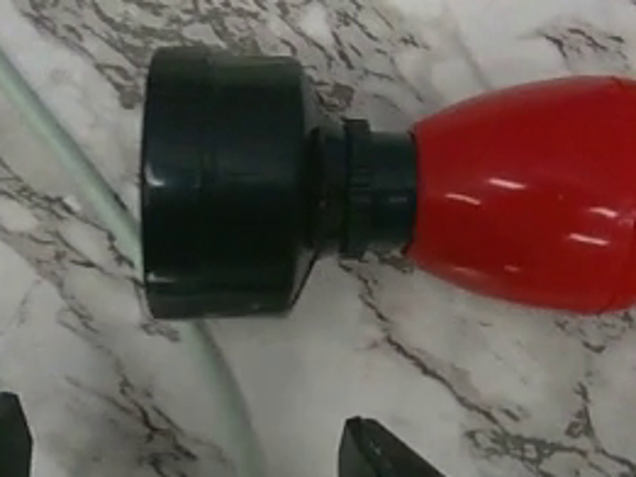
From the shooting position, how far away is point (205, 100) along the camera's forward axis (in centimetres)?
13.4

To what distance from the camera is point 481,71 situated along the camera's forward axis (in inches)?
6.53

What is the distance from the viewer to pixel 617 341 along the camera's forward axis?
0.17 m

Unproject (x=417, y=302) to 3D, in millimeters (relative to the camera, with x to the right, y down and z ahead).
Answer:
(17, 12, 171)

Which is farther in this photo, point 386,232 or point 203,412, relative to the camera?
point 203,412

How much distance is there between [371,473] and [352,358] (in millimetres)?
59

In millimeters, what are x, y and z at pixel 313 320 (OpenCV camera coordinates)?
(-1, 15, 171)

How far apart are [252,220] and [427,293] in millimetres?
50

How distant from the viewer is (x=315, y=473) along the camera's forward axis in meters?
0.17

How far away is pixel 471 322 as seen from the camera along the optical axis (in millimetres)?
171

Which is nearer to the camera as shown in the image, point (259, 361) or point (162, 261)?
point (162, 261)

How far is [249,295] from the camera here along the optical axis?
5.25 inches

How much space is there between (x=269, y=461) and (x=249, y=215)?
6.2 cm

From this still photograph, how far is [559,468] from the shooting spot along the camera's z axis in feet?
0.57

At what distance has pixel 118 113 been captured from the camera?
0.17 meters

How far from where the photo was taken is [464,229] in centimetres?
14.0

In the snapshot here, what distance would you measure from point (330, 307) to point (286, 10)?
5.1 centimetres

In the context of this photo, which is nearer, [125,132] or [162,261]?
[162,261]

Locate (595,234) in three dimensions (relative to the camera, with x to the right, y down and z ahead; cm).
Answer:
(3.8, 0.0, 13.7)

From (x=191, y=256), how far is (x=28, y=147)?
0.171ft
